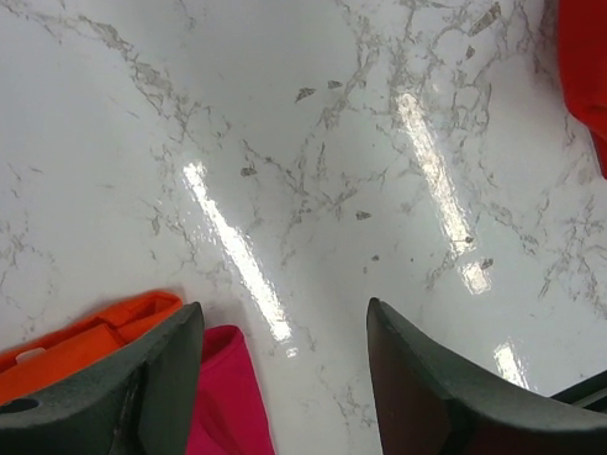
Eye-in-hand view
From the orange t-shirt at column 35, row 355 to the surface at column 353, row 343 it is 22.8 cm.
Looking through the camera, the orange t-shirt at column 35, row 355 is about 32.3 cm away.
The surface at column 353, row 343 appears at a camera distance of 36.8 cm.
